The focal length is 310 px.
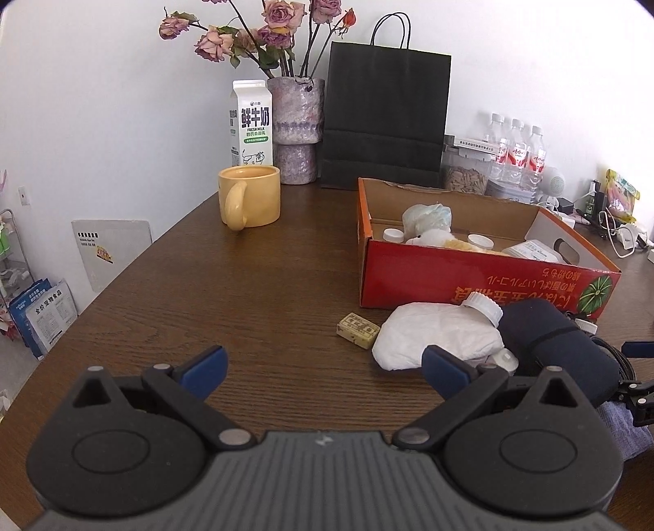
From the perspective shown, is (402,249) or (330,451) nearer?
(330,451)

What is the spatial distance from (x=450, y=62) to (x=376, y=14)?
232 millimetres

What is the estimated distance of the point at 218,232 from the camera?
42.9 centimetres

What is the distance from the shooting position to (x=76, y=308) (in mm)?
1130

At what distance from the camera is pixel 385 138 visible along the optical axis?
58.8 cm

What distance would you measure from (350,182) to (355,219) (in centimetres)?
18.8

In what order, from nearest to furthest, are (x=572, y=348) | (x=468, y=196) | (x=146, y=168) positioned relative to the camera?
1. (x=572, y=348)
2. (x=468, y=196)
3. (x=146, y=168)

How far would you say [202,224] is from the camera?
0.453 m

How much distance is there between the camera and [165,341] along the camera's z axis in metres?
0.237

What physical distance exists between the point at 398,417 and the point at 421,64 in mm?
631

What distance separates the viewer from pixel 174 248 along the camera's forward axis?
1.255ft

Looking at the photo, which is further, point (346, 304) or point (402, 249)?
point (346, 304)

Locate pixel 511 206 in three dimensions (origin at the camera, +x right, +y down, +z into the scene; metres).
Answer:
(0.313, -0.112, 0.438)

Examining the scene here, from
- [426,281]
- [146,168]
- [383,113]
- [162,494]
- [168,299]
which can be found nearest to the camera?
[162,494]

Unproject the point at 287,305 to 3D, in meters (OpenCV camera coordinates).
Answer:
(-0.036, 0.031, 0.292)

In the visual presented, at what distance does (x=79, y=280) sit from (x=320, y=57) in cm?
128.2

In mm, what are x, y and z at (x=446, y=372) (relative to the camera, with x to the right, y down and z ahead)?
(47, 39, 108)

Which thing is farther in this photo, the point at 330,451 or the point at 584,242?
the point at 584,242

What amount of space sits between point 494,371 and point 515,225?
476mm

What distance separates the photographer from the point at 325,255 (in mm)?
382

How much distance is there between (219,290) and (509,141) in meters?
0.742

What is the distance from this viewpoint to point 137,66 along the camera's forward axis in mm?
606

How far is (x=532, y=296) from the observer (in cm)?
26.4
